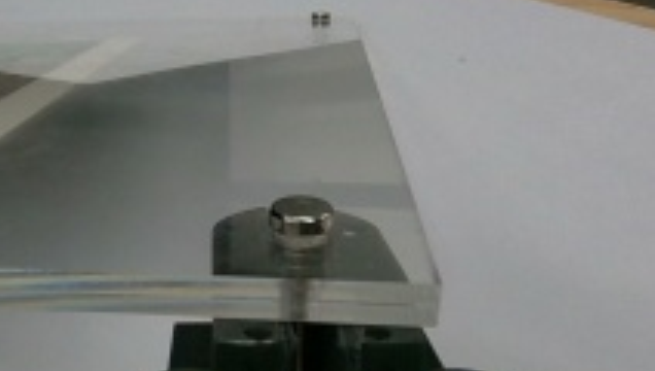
The screw cap @ (301, 217): less than 4 cm from camera? Answer: Nope
Report the depth value at point (542, 26). Answer: 30.0 cm
Along the viewing direction, how far away is point (573, 168)? Answer: 22.9 cm
Tell me the distance from the viewpoint to point (600, 38). Answer: 29.3 cm
